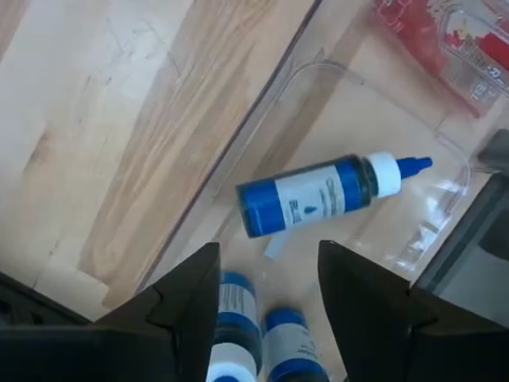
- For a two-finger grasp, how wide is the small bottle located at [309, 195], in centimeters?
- 3.1 cm
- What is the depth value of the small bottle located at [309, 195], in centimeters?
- 19.7 cm
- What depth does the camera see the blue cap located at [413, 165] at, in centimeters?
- 20.8 cm
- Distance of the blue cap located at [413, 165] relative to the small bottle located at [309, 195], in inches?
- 2.7 in
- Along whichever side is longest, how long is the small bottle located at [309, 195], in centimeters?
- 12.1 cm
